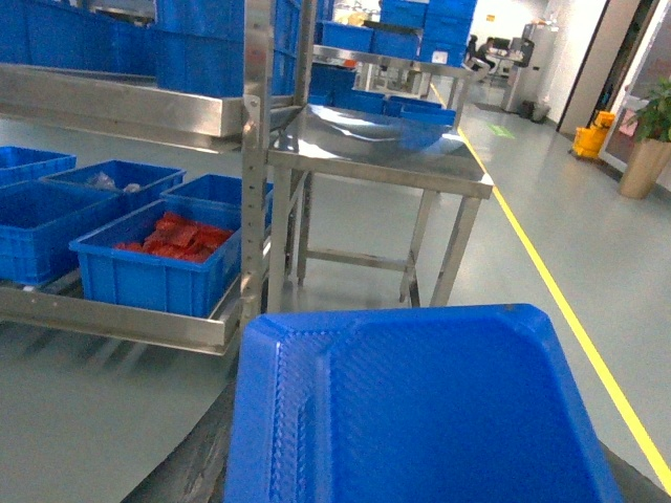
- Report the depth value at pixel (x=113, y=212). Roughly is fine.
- Somewhere near 1.42 m.
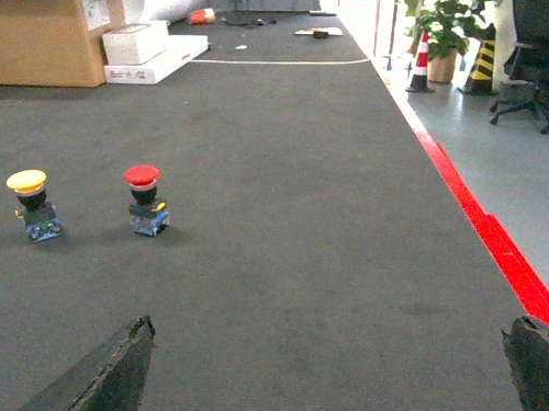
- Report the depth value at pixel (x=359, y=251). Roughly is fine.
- Somewhere near 0.51 m.
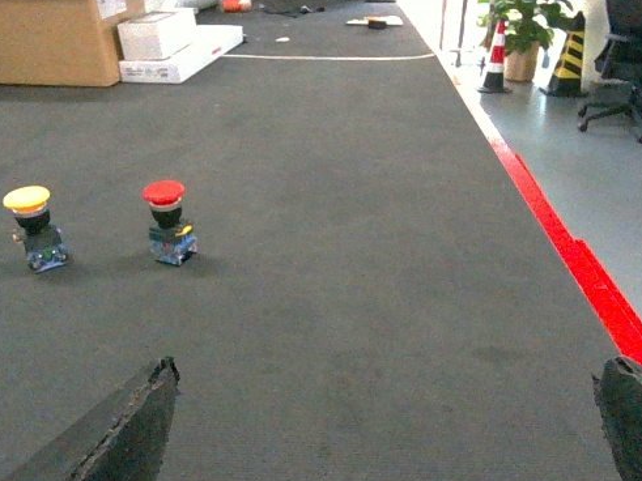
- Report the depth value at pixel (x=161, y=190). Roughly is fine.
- Somewhere near 0.51 m.
